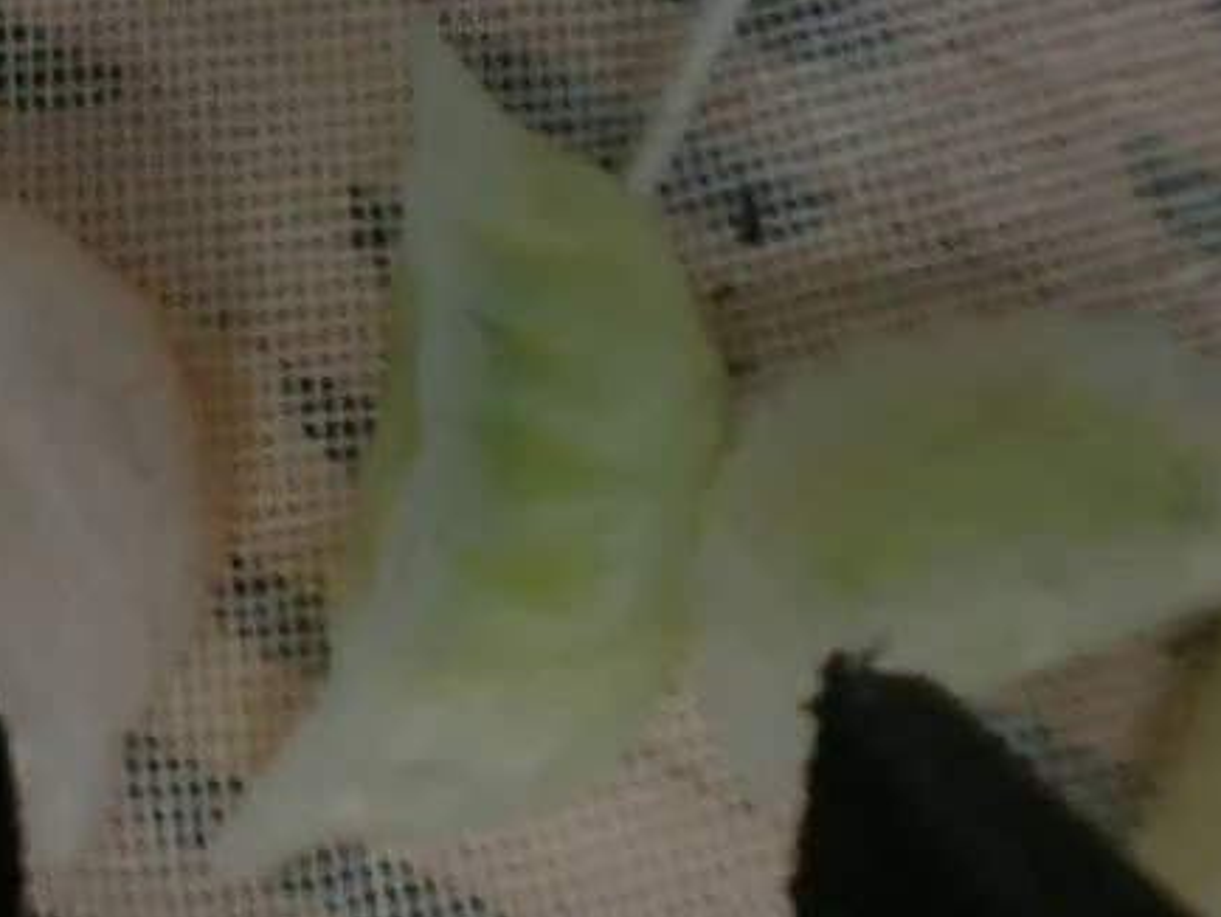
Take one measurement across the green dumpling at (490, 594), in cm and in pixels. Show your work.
Physical size ≈ 4.7 cm
Edge pixels: (429, 842), (598, 166)
Apparent size = √((598 - 429)² + (842 - 166)²) = 697 px
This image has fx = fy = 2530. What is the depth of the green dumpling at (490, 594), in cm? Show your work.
Depth = focal length × physical size / apparent size = 2530 × 4.7 / 697 = 17.1 cm
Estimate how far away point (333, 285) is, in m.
0.174
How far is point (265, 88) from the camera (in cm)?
17.7
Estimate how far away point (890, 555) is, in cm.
16.8
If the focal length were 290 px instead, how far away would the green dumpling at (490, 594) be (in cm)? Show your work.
Depth = focal length × physical size / apparent size = 290 × 4.7 / 697 = 2.0 cm
